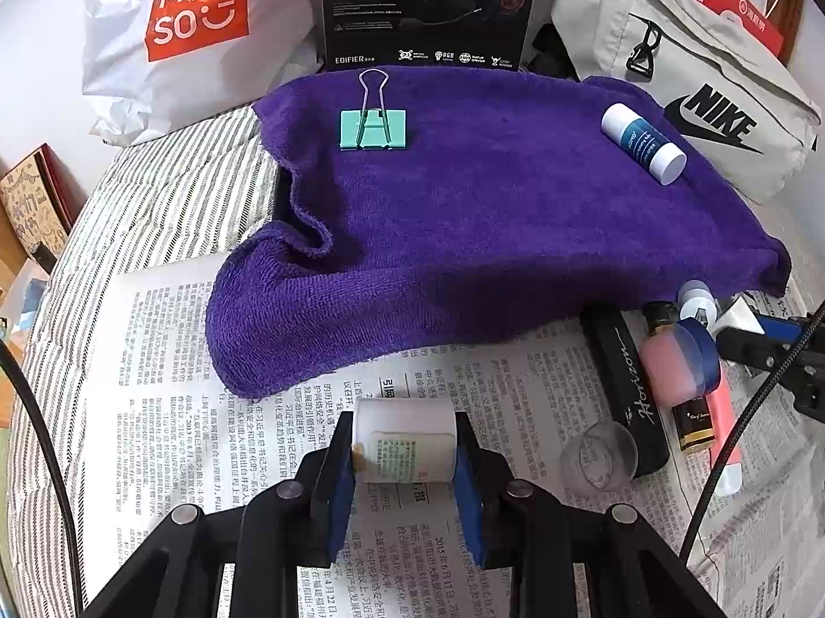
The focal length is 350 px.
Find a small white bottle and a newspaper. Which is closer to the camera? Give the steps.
Small white bottle: pixel (404, 440), depth ~ 9.7 cm
Newspaper: pixel (190, 394), depth ~ 12.7 cm
Depths: 9.7 < 12.7
Answer: small white bottle
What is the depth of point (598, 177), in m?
0.202
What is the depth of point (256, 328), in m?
0.111
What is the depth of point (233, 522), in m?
0.069
